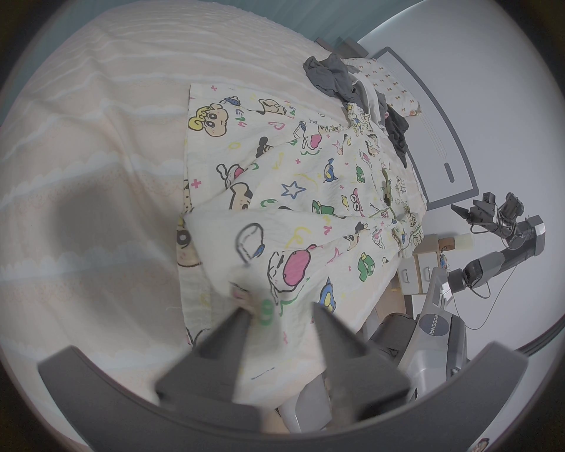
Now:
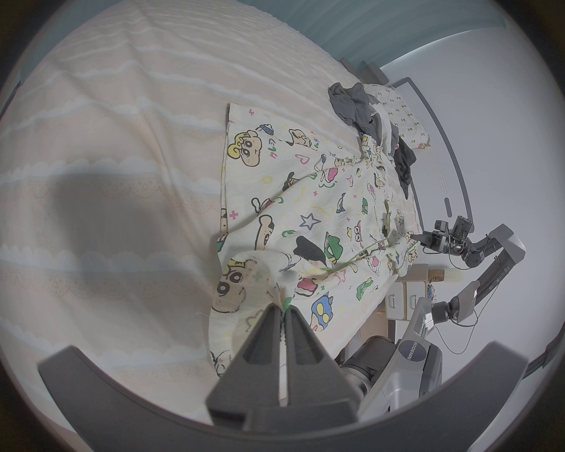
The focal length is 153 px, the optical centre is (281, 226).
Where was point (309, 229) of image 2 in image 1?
[292, 198]
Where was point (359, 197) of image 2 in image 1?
[351, 165]
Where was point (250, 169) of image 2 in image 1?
[216, 139]
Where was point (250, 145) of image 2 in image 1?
[214, 117]
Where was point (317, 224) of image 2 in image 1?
[302, 192]
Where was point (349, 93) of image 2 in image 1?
[325, 64]
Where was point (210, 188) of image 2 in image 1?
[173, 168]
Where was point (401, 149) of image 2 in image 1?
[391, 117]
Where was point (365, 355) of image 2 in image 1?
[384, 335]
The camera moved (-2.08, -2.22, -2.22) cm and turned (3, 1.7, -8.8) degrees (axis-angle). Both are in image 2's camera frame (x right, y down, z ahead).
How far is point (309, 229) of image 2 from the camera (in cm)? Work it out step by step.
In image 1: (292, 198)
Lens distortion: small
Without the rotation = (292, 198) rotated by (-3, -1.7, 8.8) degrees = (291, 208)
Disparity in y = 208 − 229 = -21 px
Pixels from centre = 208 − 226 = -18 px
Depth = (focal length × move down − pixels from centre × move ahead) / disparity = (153 × (-2.22) − (-18) × (-2.22)) / (-21) = (-339.66 − 39.96) / (-21) = -379.62 / (-21) = 18.1 cm
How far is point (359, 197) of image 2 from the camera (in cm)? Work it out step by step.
In image 1: (351, 165)
Lens distortion: too large to triangulate
Estimated depth ≈ 30.0 cm
